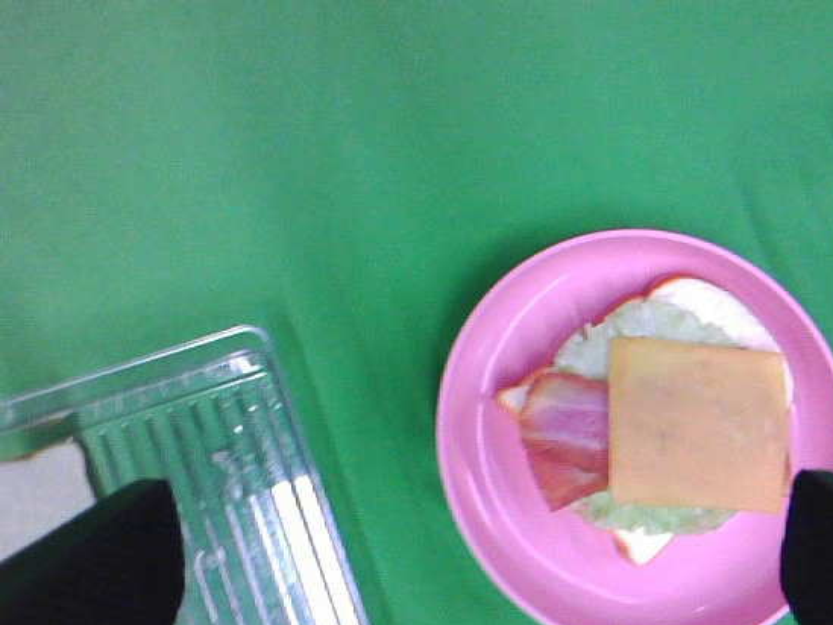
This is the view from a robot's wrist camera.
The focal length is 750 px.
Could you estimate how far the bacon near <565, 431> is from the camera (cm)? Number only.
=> 35.7
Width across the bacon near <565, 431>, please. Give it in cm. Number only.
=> 4.2
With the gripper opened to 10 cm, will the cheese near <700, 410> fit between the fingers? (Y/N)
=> Y.
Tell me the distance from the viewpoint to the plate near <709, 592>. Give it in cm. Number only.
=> 38.0
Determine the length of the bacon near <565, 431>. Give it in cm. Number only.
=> 6.3
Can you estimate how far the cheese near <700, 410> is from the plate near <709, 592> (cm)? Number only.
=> 9.5
